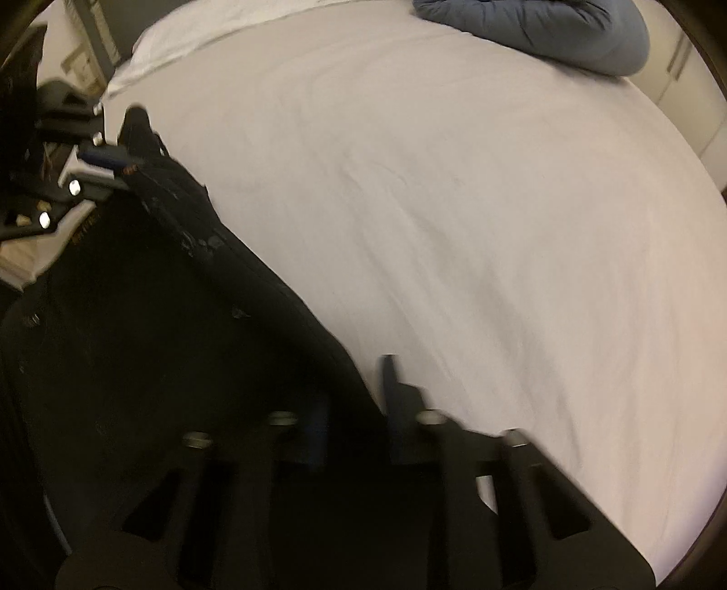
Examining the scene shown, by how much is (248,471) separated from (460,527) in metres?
0.051

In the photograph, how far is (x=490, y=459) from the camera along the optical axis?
0.207 feet

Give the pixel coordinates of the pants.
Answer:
(150, 317)

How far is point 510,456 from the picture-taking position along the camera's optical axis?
62mm

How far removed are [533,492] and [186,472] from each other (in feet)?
0.286

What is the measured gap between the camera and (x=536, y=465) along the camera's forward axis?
5.7cm

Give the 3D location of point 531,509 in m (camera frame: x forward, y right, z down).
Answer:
(0.044, 0.040, 0.049)

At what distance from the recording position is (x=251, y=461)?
0.197ft

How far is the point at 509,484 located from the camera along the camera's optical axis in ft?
0.180

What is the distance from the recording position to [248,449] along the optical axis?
6.4 cm

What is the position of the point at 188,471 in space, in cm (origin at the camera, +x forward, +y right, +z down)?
(5.2, -4.4, 4.3)

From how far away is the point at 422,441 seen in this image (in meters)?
0.072

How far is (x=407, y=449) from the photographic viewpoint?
70 mm
